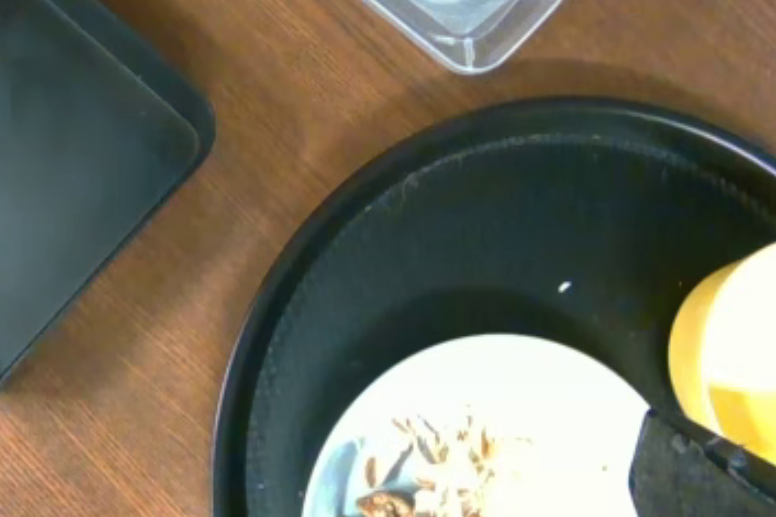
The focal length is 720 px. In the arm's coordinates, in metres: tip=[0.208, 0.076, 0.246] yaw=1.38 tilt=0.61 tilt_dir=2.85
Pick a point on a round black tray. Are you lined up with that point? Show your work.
Round black tray: at (544, 218)
Where the gripper would land if lowered straight down: (253, 348)
Gap right in the picture ≈ 0.147 m
Gap up in the picture ≈ 0.065 m
Picture right, in the arm's axes = (cos(yaw), sin(yaw)) = (cos(1.38), sin(1.38)) = (0.190, 0.982)
Picture up, in the arm's axes = (-sin(yaw), cos(yaw)) = (-0.982, 0.190)
Move = gap right · picture right + gap up · picture up = 0.147 · (0.190, 0.982) + 0.065 · (-0.982, 0.190) = (-0.036, 0.157) m
Target = tip + move = (0.208, 0.076) + (-0.036, 0.157) = (0.172, 0.233) m
Distance to move = √((-0.036)² + 0.157²) = 0.161 m
Lined up (within 0.02 m)? 0.161 ≥ 0.02, so no
